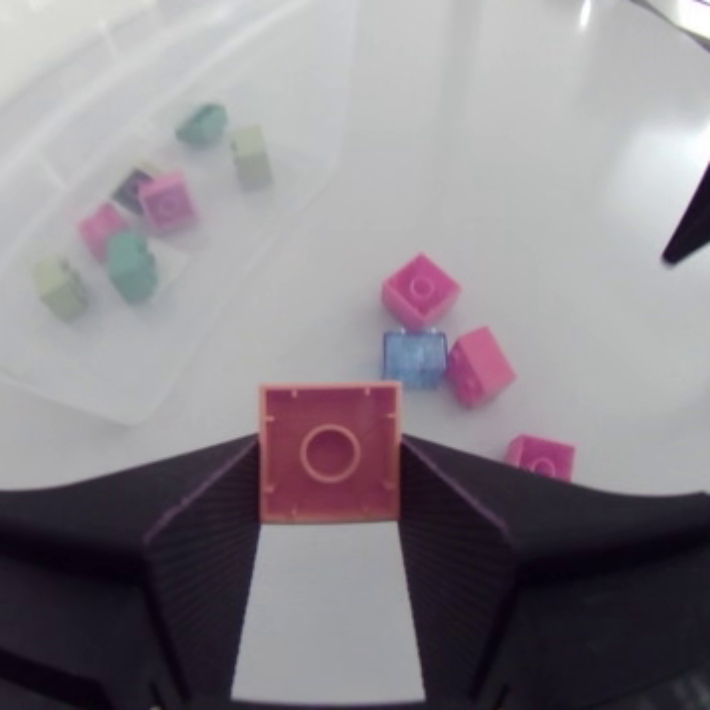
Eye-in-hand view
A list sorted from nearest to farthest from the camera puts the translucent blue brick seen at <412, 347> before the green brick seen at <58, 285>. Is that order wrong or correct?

Wrong.

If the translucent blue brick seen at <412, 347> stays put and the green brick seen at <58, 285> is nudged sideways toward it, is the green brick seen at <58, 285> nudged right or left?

Right.

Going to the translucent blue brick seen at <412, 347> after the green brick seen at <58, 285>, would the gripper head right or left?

Right.

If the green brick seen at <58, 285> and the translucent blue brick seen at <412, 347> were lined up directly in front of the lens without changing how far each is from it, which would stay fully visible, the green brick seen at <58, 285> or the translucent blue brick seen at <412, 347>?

The green brick.

